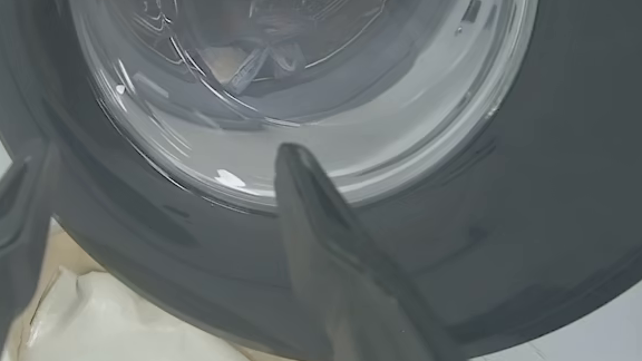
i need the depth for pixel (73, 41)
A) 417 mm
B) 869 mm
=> A) 417 mm
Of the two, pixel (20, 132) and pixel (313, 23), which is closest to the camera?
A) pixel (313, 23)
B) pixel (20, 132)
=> B) pixel (20, 132)
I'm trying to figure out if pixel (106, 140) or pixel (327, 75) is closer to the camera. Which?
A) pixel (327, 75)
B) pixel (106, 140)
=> B) pixel (106, 140)
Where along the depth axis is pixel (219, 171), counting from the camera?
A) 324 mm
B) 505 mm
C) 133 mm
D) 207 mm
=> B) 505 mm
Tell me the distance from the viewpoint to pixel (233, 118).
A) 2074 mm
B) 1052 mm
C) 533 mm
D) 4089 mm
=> C) 533 mm
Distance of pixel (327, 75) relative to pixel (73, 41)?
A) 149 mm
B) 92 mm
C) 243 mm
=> C) 243 mm
